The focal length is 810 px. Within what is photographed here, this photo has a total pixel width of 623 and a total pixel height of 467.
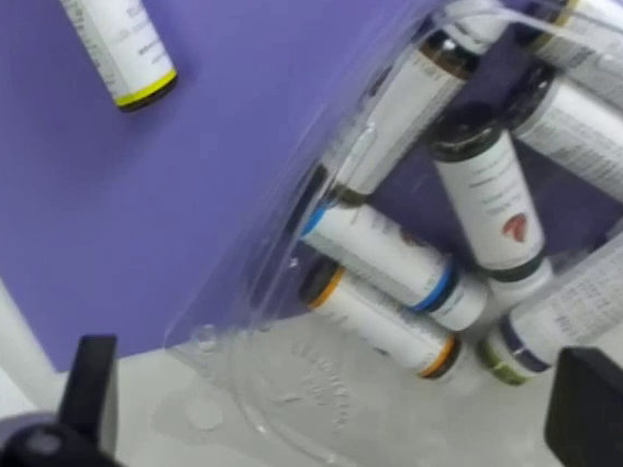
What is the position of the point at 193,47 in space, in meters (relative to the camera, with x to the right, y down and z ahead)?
(-0.043, -0.067, 0.292)

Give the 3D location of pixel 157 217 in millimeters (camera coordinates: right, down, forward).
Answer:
(-63, -7, 327)

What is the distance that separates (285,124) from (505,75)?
0.077 m

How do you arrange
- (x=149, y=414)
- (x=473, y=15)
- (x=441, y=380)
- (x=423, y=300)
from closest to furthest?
1. (x=473, y=15)
2. (x=423, y=300)
3. (x=441, y=380)
4. (x=149, y=414)

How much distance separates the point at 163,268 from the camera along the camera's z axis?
33.9 centimetres

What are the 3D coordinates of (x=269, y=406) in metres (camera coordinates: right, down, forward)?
(-0.020, 0.081, 0.374)

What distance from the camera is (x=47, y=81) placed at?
0.989 feet

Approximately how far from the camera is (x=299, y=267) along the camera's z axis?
0.333 m

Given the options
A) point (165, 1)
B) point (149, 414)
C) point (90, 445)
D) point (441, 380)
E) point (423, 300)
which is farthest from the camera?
point (149, 414)

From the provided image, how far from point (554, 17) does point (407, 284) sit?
0.334 feet

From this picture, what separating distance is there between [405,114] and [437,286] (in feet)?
0.221

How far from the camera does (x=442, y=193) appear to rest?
306 mm

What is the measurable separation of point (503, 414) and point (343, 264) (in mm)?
114

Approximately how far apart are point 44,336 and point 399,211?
6.86 inches

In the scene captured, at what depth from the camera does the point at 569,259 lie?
30.5 cm

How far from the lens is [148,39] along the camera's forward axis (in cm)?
27.3

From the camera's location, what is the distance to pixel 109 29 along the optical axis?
0.267 meters

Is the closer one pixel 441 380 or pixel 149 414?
pixel 441 380

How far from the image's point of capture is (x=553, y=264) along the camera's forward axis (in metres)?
0.306

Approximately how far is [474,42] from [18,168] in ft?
0.594

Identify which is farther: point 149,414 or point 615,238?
point 149,414

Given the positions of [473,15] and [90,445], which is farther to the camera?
[473,15]

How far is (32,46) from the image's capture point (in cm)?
29.5
